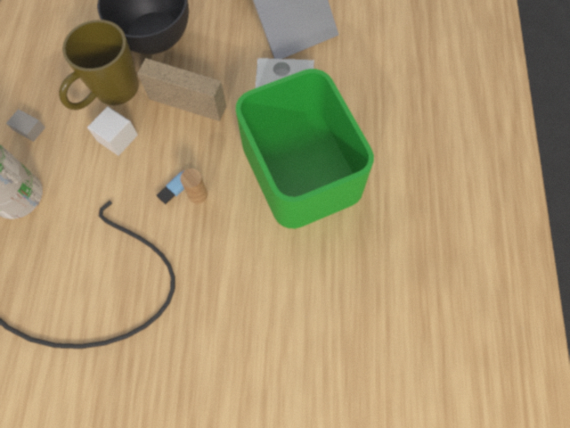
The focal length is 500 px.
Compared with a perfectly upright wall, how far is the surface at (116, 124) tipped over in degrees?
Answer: 90°.
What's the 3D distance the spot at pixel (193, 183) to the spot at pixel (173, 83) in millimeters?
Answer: 140mm.
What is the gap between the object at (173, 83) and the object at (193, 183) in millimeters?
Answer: 99mm.
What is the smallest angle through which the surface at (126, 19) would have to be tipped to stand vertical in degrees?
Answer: 38°.
